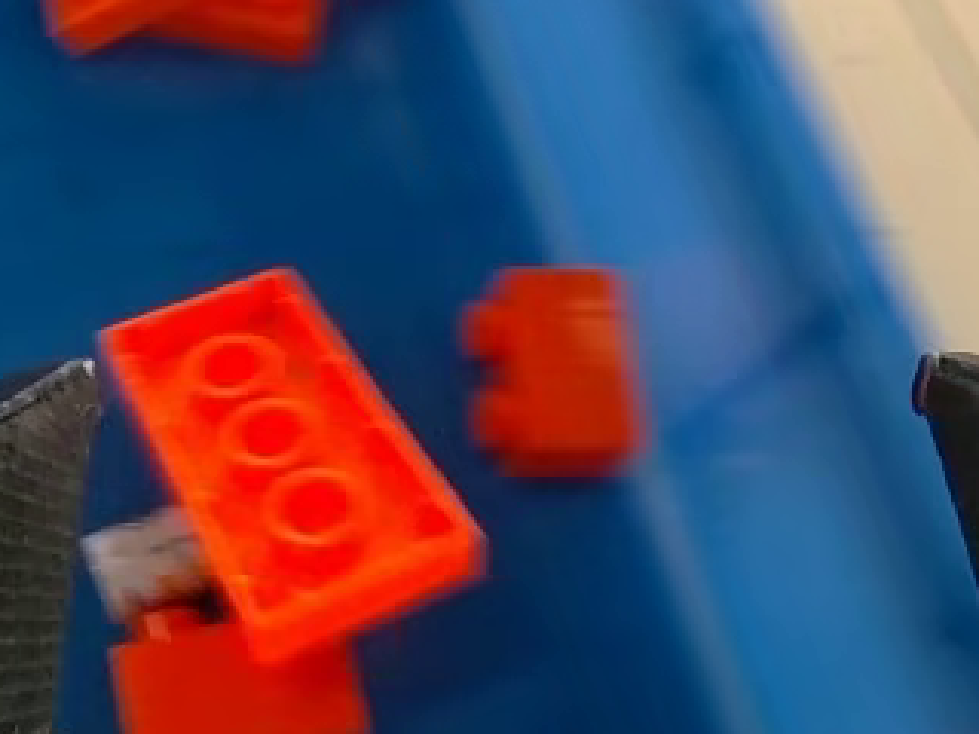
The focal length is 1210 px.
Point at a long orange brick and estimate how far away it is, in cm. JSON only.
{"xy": [289, 466], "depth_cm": 15.5}
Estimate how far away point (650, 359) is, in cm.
17.3
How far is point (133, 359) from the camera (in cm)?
17.0
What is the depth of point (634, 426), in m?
0.17
